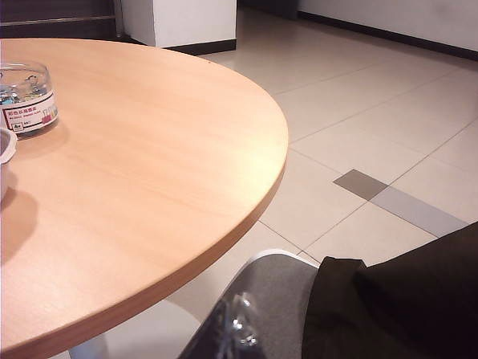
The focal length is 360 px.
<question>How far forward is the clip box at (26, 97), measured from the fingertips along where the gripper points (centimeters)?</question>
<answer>33.4 cm or so.</answer>
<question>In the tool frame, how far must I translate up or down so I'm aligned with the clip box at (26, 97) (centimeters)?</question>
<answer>The TCP, moving up or down in the gripper's frame to center on the clip box at (26, 97), needs to go 7.3 cm down.</answer>
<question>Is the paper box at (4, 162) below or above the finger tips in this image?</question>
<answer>The paper box at (4, 162) appears above the finger tips in the image.</answer>
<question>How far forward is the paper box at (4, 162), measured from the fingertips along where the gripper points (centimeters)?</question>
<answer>19.3 cm or so.</answer>
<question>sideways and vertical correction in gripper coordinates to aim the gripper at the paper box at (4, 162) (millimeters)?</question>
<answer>The in-plane displacement from the gripper axis to the paper box at (4, 162) amounts to 208 mm to the left and 75 mm down.</answer>
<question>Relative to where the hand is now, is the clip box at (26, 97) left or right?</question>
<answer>I'd say left.</answer>
